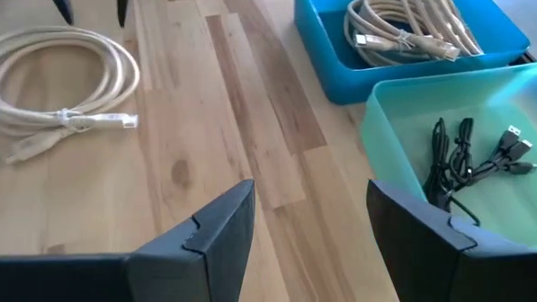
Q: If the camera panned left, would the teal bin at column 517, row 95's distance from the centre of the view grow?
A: Yes.
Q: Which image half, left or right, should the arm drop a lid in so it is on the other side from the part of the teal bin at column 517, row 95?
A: Left.
